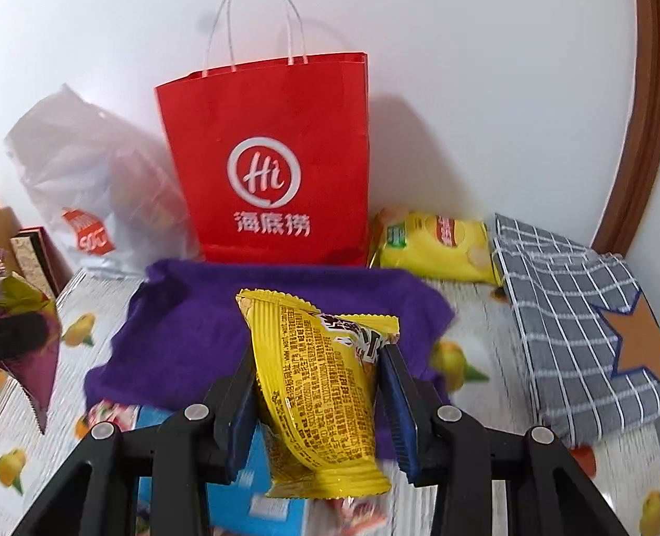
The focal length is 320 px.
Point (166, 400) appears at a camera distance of twenty-eight centimetres.
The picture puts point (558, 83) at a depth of thirty-two centimetres.
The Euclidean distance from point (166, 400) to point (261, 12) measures forty-seven centimetres.
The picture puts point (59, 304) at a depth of forty centimetres.
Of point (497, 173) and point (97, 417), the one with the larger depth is point (497, 173).
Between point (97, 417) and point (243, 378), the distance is twenty-eight centimetres.
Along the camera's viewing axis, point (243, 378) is nine centimetres out.
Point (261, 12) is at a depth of thirty-one centimetres.
